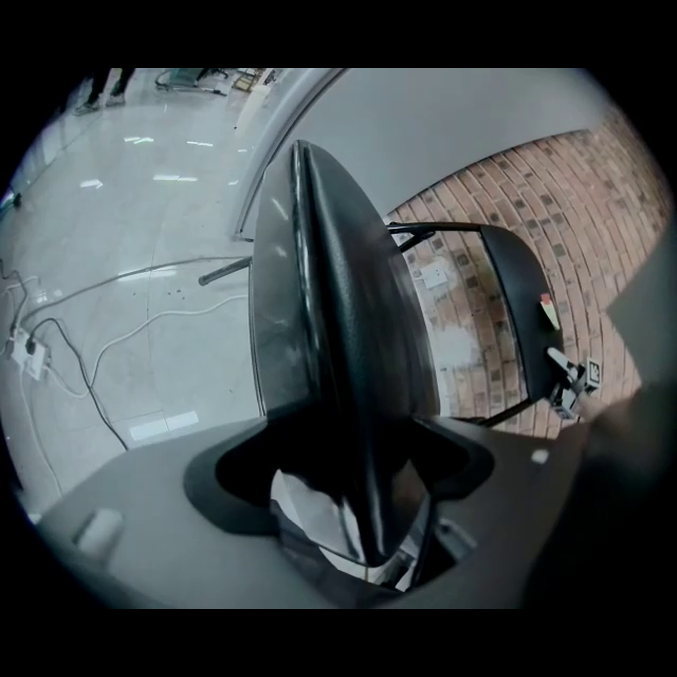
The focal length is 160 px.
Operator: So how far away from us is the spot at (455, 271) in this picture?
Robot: ~481 millimetres
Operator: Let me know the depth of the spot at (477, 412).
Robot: ~479 millimetres
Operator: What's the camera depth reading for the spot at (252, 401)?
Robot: ~419 millimetres
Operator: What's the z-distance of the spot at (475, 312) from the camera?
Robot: ~459 millimetres
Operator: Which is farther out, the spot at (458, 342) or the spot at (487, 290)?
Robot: The spot at (458, 342)
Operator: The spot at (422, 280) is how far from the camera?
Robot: ~572 millimetres
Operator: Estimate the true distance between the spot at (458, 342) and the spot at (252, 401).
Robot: ~725 millimetres
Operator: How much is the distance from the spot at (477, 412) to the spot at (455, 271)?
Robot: ~551 millimetres
